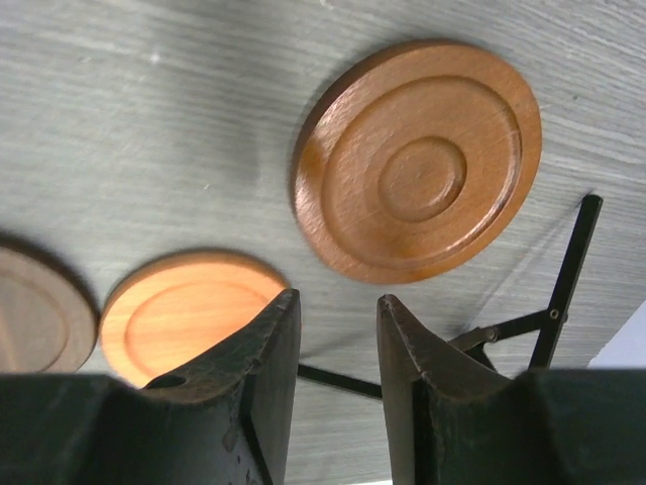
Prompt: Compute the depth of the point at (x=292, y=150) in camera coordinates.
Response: ~171 mm.

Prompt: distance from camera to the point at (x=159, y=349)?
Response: ~207 mm.

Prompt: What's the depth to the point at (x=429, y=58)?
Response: ~150 mm.

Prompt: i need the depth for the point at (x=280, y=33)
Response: ~146 mm.

